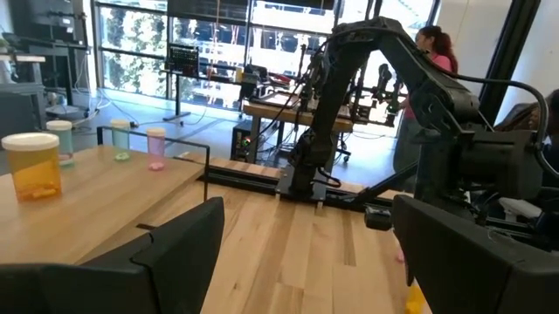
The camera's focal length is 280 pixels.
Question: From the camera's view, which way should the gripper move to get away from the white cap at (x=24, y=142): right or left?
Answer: Right.

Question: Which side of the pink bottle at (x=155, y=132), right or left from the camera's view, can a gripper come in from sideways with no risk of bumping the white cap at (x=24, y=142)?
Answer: Right.

